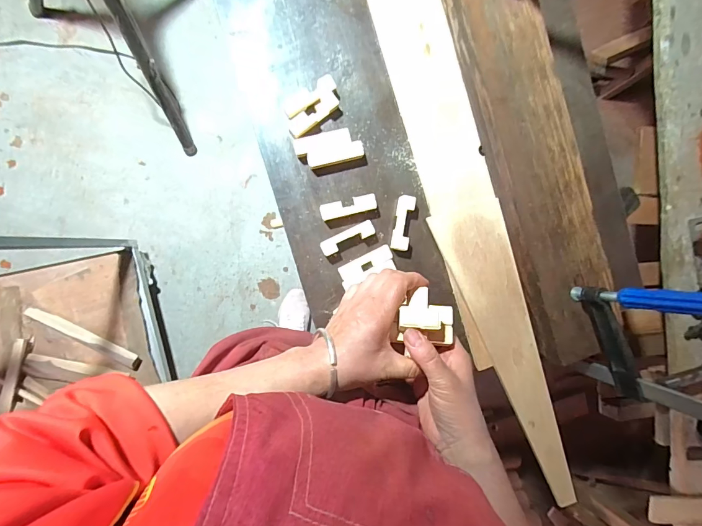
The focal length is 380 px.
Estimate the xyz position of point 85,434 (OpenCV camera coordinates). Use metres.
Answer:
(-0.177, 0.114, 0.253)

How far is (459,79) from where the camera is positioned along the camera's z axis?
0.562 m

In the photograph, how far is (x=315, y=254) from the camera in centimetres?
54.1

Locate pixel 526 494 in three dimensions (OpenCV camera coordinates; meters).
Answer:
(0.554, 0.731, 1.203)

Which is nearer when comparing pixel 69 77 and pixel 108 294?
pixel 108 294

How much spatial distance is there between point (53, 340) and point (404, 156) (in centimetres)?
108.5

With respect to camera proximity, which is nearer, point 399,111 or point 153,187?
point 399,111

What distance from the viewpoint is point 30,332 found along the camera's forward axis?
41.11 inches

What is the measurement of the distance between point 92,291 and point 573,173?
1.180 meters

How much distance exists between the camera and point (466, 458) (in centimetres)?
36.1

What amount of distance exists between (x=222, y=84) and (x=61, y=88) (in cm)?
48.8

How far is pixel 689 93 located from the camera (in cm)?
75.1

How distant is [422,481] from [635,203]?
0.693 m

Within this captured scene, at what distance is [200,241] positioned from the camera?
124.7 centimetres

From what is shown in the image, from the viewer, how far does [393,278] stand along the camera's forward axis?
40.0 centimetres

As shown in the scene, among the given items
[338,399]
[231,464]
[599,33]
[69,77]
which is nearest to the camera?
[231,464]

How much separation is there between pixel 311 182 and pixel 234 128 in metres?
0.834

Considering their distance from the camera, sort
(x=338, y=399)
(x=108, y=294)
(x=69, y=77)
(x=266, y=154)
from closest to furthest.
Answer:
(x=338, y=399)
(x=266, y=154)
(x=108, y=294)
(x=69, y=77)

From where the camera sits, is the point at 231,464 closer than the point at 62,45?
Yes

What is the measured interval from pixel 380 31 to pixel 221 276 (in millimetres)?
940

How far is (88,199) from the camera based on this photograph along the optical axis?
1184 millimetres

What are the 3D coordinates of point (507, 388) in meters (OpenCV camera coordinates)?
(0.237, 0.190, 0.575)

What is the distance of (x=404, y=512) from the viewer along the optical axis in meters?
0.185
